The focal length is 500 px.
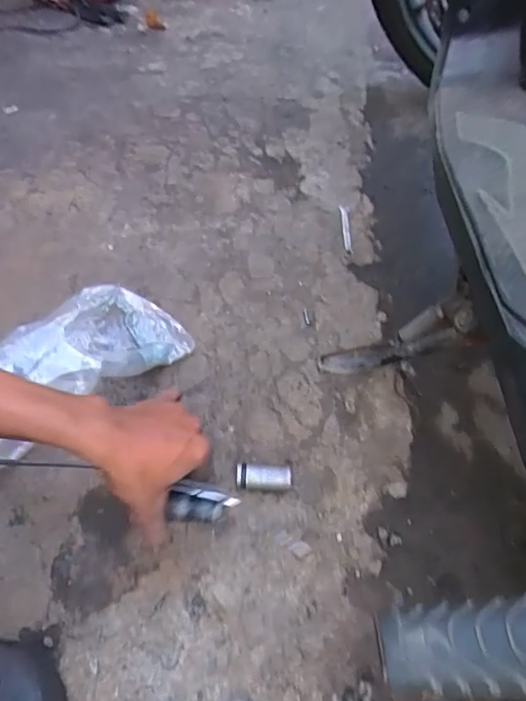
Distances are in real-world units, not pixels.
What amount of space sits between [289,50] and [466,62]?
71.8cm

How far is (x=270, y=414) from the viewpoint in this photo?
58.9cm

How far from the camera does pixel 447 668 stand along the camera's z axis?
6.85 inches

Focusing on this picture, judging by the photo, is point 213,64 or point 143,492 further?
point 213,64

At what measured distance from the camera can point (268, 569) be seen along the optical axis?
0.49 m

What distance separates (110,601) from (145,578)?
0.04 meters

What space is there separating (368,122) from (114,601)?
2.844 feet

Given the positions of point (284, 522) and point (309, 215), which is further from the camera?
point (309, 215)

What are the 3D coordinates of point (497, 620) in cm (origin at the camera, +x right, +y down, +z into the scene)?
(8.6, 9.9, 18.2)

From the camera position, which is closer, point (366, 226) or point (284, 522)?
point (284, 522)

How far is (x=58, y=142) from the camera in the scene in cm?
92.3

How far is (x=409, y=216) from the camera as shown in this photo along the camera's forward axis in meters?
0.79

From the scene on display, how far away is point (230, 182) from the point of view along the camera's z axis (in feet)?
2.70

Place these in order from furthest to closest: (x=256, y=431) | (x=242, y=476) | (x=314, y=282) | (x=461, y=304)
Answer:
(x=314, y=282), (x=256, y=431), (x=242, y=476), (x=461, y=304)

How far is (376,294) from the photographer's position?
68.8 centimetres

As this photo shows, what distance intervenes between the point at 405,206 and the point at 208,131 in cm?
39.8

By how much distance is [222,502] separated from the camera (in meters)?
0.44

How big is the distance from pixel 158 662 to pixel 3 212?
698 millimetres

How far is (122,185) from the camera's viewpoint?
2.665ft

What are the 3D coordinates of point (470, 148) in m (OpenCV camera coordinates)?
(0.195, -0.189, 0.464)

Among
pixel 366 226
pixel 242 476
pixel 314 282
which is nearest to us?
pixel 242 476

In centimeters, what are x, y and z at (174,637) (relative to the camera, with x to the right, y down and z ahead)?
(-8.1, 26.4, 45.5)

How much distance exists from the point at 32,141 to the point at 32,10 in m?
0.57
